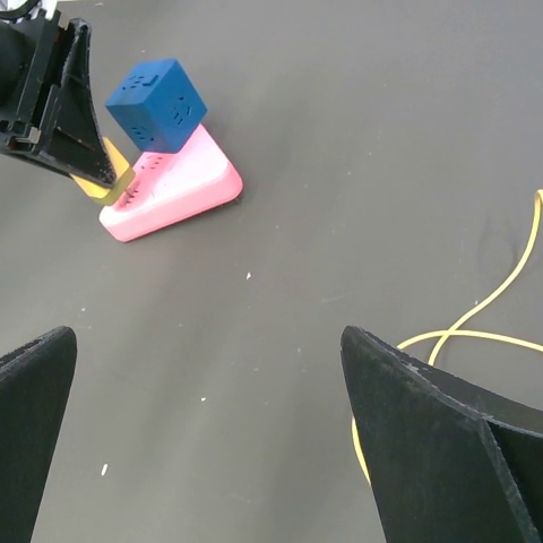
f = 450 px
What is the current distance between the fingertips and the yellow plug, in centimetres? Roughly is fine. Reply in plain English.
Straight-line range from the fingertips to the yellow plug: 27 cm.
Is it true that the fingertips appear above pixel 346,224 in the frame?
No.
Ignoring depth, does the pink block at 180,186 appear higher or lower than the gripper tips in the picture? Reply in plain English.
In the picture, the pink block at 180,186 appears higher than the gripper tips.
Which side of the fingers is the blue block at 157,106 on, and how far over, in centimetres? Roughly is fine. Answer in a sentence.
With respect to the gripper tips, the lateral displacement of the blue block at 157,106 is 5 cm to the left.
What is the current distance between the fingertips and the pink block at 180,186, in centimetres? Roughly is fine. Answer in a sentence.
Measured from the fingertips, the pink block at 180,186 is 26 cm away.
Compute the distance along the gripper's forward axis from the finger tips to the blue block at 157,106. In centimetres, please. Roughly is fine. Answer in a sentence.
The gripper's remaining advance to be level with the blue block at 157,106 is 28 cm.
